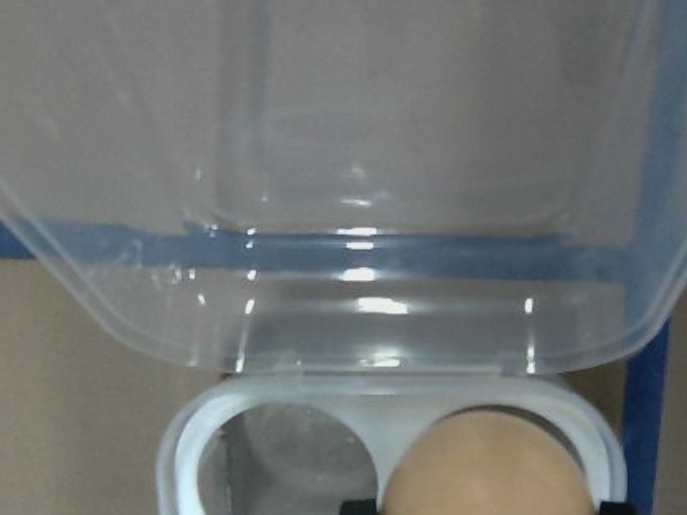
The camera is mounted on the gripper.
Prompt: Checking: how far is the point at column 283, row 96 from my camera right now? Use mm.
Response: 185

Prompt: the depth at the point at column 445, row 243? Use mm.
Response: 187

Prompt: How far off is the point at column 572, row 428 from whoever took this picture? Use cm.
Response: 15.5

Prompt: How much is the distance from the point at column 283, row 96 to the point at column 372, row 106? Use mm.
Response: 21

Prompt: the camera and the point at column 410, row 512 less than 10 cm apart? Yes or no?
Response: No

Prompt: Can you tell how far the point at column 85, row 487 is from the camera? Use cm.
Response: 21.1

